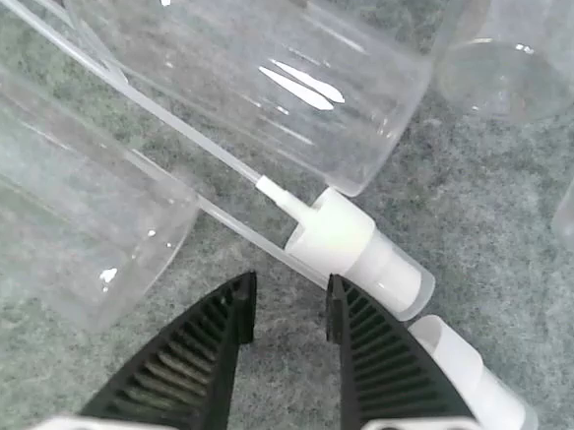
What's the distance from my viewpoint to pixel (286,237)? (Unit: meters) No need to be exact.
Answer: 0.14m, roughly.
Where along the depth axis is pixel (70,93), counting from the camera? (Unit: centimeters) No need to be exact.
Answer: Around 14cm.
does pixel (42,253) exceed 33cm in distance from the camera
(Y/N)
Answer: N.
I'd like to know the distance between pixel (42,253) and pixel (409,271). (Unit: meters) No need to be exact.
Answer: Around 0.11m.
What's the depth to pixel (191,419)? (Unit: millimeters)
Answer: 79mm or so.
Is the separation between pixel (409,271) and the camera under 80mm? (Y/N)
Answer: N.
